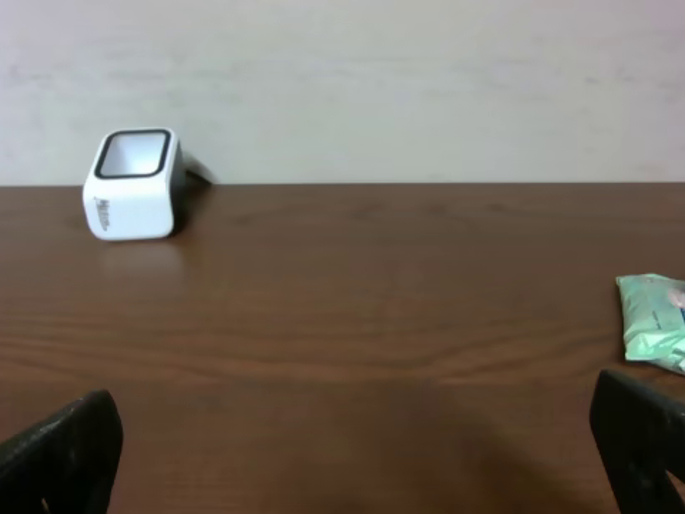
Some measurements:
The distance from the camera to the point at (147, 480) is 261 mm.
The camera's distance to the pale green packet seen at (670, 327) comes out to 319 mm.
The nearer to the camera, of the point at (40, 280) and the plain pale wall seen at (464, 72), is the point at (40, 280).
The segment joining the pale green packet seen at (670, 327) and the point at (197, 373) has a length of 334 mm.
